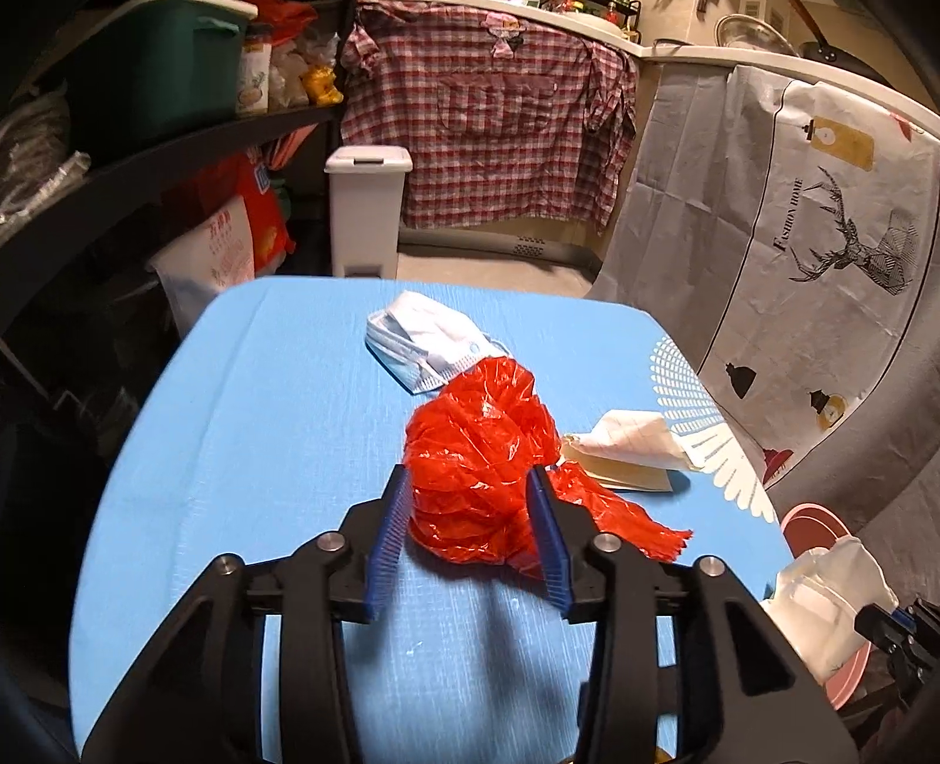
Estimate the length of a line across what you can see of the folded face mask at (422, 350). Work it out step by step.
Actual size ≈ 6.2 cm
Edges: (395, 378), (461, 312)
Size in pixels = √((461 − 395)² + (378 − 312)²) = 93 px
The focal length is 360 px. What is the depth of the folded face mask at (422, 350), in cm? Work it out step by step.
Distance = focal length × actual size / size in pixels = 360 × 6.2 / 93 = 24.0 cm
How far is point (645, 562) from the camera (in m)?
0.07
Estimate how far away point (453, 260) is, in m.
1.08
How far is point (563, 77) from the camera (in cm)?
69.2
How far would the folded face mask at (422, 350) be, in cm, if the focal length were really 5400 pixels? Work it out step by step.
Distance = focal length × actual size / size in pixels = 5400 × 6.2 / 93 = 360.0 cm
